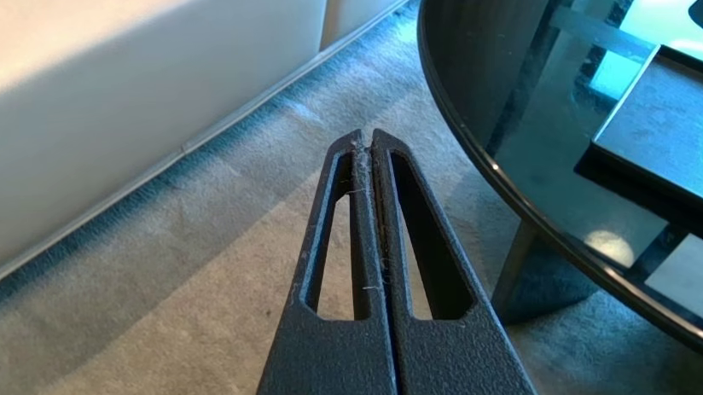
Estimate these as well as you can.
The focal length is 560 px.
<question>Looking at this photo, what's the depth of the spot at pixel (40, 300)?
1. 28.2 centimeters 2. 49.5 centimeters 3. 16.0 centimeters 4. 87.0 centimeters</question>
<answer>4. 87.0 centimeters</answer>
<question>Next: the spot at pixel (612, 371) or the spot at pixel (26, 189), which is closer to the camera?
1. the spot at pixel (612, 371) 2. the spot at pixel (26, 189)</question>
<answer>2. the spot at pixel (26, 189)</answer>
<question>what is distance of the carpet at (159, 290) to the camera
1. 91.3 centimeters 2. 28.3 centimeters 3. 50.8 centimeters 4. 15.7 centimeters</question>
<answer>1. 91.3 centimeters</answer>
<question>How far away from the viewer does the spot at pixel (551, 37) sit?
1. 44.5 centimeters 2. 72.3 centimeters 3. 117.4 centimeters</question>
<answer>2. 72.3 centimeters</answer>
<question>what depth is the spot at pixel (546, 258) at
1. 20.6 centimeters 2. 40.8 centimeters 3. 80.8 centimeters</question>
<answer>3. 80.8 centimeters</answer>
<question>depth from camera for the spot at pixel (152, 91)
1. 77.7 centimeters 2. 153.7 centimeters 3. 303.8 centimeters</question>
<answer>1. 77.7 centimeters</answer>
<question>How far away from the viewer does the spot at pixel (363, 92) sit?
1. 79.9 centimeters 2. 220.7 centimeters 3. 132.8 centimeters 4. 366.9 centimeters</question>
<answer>3. 132.8 centimeters</answer>
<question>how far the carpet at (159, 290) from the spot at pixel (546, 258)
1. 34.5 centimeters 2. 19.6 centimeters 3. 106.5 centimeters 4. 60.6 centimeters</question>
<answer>4. 60.6 centimeters</answer>
